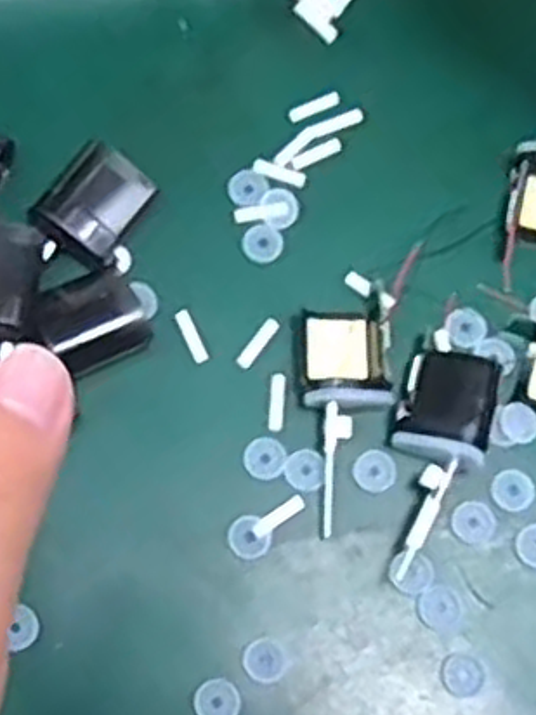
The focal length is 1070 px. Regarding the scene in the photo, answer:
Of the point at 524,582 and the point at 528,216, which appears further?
the point at 528,216

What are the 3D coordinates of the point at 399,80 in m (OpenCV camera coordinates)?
(0.059, -0.125, 0.491)

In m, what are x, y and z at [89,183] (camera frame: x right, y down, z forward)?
(-0.074, -0.072, 0.438)

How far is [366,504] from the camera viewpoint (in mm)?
431

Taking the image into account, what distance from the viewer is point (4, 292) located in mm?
405

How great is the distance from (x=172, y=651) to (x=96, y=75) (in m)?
0.25

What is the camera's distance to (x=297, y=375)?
0.44 m

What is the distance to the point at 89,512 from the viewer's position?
0.42m

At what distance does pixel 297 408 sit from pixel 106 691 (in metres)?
0.14

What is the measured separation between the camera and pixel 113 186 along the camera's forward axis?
1.455 ft

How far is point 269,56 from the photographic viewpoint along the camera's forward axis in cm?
48.9

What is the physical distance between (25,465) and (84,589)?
0.701 ft

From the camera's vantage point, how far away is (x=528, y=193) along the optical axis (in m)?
0.48

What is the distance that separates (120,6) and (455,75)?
155 mm

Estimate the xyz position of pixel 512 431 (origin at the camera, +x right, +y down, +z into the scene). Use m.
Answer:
(0.100, 0.030, 0.446)

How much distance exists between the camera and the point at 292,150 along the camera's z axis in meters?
0.47

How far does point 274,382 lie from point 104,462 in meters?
0.08

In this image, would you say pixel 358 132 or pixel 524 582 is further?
pixel 358 132

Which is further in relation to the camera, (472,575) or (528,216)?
(528,216)

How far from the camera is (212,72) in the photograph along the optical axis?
48.3 centimetres

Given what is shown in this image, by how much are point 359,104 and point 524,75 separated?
0.08 meters
